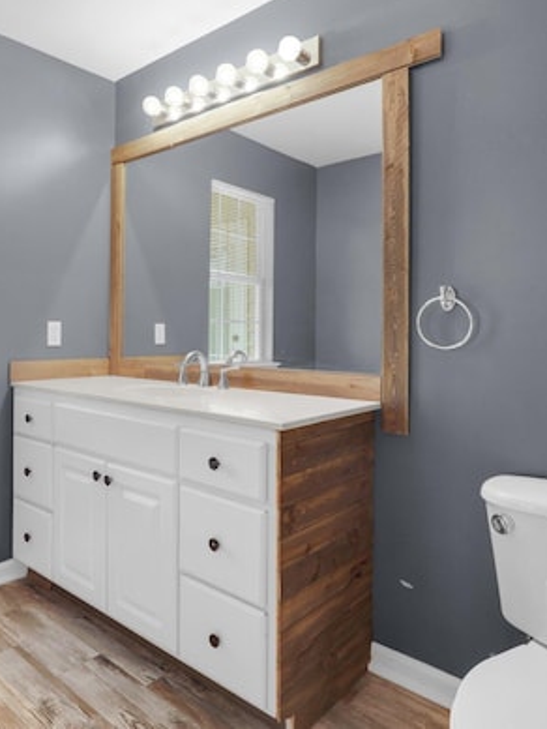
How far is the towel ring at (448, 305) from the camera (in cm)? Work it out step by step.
Edges: (422, 343), (466, 302)
Real size ≈ 17.3 cm
Apparent size = √((466 − 422)² + (343 − 302)²) = 60 px
Focal length ≈ 570 px
Depth = focal length × real size ÷ apparent size = 570 × 17.3 ÷ 60 = 164.3 cm
